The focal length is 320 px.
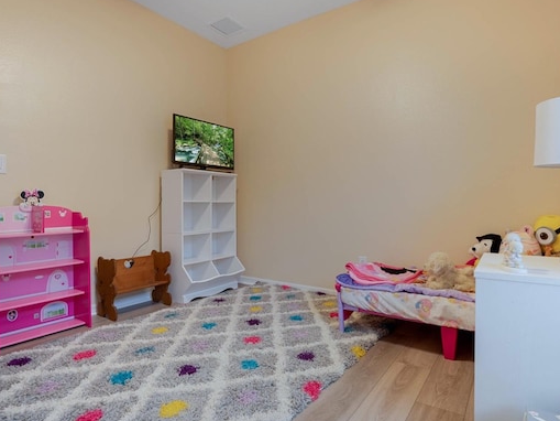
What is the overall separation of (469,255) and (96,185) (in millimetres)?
2942

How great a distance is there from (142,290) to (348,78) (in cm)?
264

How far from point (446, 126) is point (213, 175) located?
216cm

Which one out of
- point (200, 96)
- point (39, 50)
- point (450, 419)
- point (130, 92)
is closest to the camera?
point (450, 419)

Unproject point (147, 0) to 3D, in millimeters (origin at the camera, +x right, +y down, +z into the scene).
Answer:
(-1143, -1836, 2870)

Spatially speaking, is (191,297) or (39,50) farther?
(191,297)

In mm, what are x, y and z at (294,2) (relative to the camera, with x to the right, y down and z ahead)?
(134, -1852, 2811)

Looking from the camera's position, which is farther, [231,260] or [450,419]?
[231,260]

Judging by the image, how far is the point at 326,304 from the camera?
2.69m

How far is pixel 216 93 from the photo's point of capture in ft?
11.9

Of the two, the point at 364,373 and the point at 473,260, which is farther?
the point at 473,260

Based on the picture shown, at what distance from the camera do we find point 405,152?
8.34 feet

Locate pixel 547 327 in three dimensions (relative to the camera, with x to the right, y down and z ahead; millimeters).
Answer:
(900, 394, 1011)

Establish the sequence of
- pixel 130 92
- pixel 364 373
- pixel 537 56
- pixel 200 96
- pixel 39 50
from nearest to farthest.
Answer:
pixel 364 373
pixel 537 56
pixel 39 50
pixel 130 92
pixel 200 96

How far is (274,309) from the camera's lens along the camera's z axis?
263cm

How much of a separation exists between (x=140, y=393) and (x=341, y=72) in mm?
2758

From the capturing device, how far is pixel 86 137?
8.70ft

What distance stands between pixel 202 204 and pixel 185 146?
61cm

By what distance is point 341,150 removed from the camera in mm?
2887

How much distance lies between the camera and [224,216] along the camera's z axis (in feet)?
11.4

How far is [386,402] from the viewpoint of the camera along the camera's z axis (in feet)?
4.59

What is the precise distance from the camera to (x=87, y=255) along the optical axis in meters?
2.45

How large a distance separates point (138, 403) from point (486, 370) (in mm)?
1421
